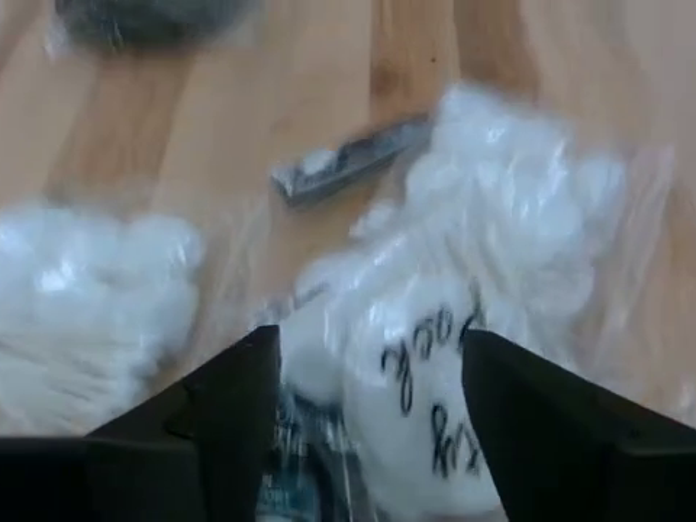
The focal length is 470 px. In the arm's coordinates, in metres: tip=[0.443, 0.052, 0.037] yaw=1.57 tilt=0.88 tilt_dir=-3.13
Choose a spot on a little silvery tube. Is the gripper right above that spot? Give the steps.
Little silvery tube: at (348, 157)
Where the gripper would land: (369, 363)
Offset right in the picture ≈ -0.004 m
Offset up in the picture ≈ 0.096 m
Picture right, in the arm's axes = (cos(yaw), sin(yaw)) = (cos(1.57), sin(1.57)) = (0.001, 1.000)
Picture up, in the arm's axes = (-sin(yaw), cos(yaw)) = (-1.000, 0.001)
Move = offset right × picture right + offset up × picture up = -0.004 × (0.001, 1.000) + 0.096 × (-1.000, 0.001) = (-0.096, -0.004) m
Target = tip + move = (0.443, 0.052) + (-0.096, -0.004) = (0.347, 0.048) m
Distance to move = √((-0.096)² + (-0.004)²) = 0.096 m
Lined up (within 0.02 m)? 0.096 ≥ 0.02, so no
